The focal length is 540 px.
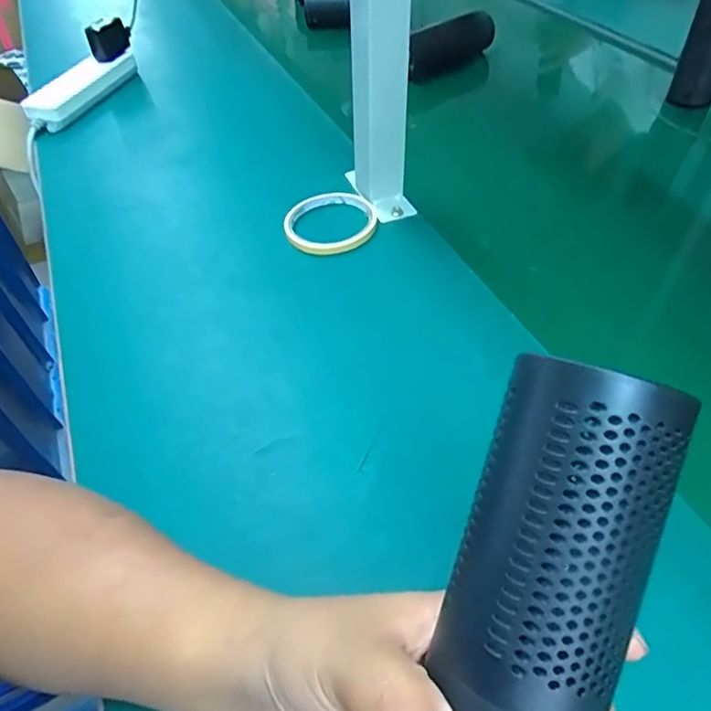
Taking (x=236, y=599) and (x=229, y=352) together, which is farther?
(x=229, y=352)

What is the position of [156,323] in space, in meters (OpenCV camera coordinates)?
(-0.170, -0.028, 0.464)

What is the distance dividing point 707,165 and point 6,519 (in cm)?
91.0

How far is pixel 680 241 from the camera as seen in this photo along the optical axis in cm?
86.5

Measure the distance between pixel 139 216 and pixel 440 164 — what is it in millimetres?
1201

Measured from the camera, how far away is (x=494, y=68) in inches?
52.07

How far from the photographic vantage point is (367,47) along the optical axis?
44.2 centimetres

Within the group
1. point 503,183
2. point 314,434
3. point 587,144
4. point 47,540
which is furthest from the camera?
point 503,183

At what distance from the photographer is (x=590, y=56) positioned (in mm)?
1256

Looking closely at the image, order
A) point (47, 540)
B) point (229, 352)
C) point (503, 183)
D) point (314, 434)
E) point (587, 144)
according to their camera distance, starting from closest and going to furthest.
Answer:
point (47, 540)
point (314, 434)
point (229, 352)
point (587, 144)
point (503, 183)

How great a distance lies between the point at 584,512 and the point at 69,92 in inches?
32.39

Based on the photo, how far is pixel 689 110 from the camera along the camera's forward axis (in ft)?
2.272

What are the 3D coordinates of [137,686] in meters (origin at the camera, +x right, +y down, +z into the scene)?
(-0.096, 0.146, 0.239)

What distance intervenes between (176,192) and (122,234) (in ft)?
0.243

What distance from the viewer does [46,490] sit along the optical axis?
304mm

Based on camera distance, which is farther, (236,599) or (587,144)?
(587,144)

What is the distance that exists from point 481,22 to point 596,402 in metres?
0.810

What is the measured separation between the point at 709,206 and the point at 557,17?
0.642 meters

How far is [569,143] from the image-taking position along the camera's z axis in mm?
1439

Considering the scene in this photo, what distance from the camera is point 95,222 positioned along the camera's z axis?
22.61 inches

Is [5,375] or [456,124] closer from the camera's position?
[5,375]

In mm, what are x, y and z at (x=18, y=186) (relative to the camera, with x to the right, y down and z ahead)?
(-1161, -582, 1874)

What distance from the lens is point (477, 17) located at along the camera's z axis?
776 millimetres
